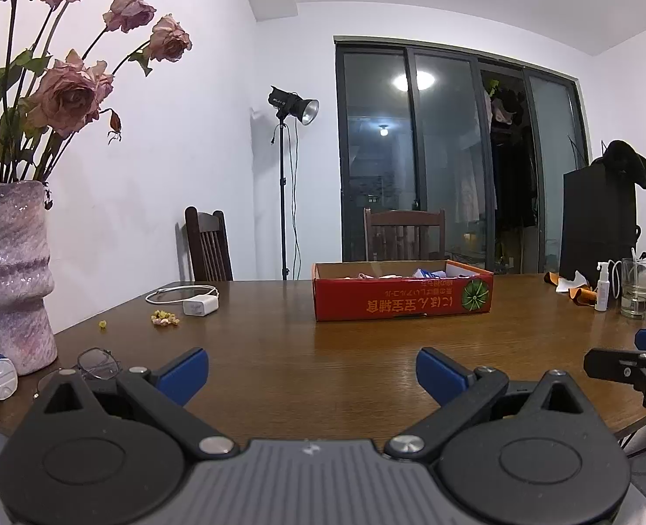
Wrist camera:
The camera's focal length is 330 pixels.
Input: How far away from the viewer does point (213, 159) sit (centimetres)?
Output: 134.0cm
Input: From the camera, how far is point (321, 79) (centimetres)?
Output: 207.9cm
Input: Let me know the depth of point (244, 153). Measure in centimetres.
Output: 190.2cm
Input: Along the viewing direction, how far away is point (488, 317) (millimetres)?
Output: 508mm
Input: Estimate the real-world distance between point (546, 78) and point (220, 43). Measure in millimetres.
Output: 2697mm
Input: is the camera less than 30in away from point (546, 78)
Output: No
